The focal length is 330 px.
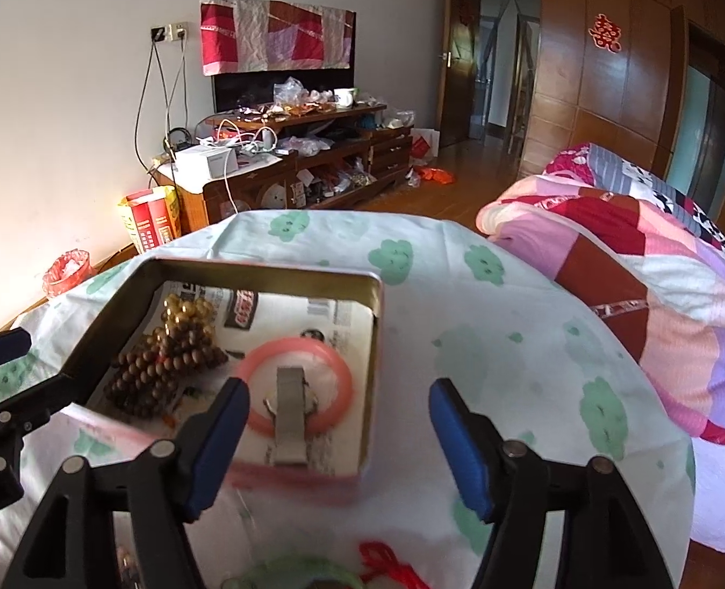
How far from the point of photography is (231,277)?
24.7 centimetres

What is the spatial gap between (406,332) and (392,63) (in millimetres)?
2421

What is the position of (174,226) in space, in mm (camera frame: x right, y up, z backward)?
(-747, 277, -1144)

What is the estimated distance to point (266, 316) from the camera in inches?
9.88

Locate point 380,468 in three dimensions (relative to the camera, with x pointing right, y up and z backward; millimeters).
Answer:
(12, -99, -170)

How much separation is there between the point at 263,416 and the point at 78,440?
0.141 metres

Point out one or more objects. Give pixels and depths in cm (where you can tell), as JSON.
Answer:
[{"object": "counter", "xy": [534, 317], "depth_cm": 26.5}, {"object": "metal-band watch", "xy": [292, 404]}, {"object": "red knotted cord", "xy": [400, 572]}]

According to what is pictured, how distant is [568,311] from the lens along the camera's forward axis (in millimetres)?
270

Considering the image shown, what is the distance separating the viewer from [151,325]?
9.07 inches

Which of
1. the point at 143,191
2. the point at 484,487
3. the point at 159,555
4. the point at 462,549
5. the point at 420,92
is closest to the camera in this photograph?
the point at 159,555

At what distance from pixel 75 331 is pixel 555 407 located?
1.286 feet

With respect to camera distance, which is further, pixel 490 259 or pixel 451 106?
pixel 451 106

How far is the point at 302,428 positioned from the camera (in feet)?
0.546

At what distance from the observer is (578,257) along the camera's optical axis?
1.429 feet

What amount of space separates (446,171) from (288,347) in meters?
2.537

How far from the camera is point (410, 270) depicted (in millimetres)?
309

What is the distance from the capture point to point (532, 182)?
0.858m

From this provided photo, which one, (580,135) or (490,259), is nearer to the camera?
(490,259)
